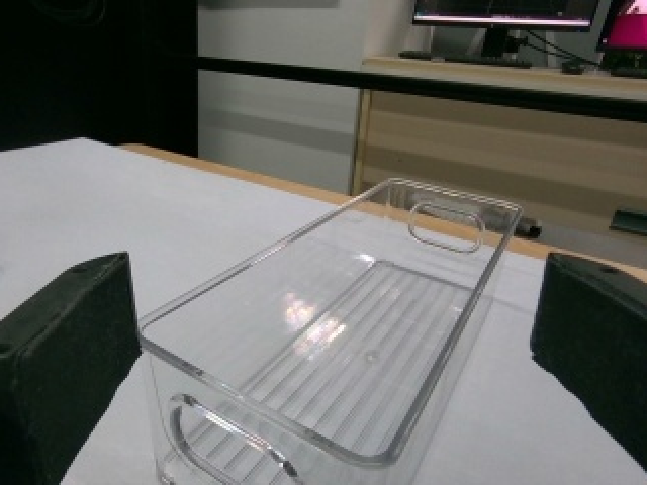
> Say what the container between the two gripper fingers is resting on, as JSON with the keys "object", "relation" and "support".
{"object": "container", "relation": "on", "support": "white tabletop"}
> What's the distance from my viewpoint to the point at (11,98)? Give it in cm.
around 120.6 cm
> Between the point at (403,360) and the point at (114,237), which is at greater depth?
the point at (114,237)
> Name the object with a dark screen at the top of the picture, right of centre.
A computer monitor
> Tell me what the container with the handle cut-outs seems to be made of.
Clear plastic
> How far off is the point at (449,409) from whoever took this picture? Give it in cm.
around 22.8 cm
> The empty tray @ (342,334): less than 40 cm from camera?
yes
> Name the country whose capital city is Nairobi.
Kenya
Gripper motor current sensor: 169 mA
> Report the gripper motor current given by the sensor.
The gripper motor current is 169 mA.
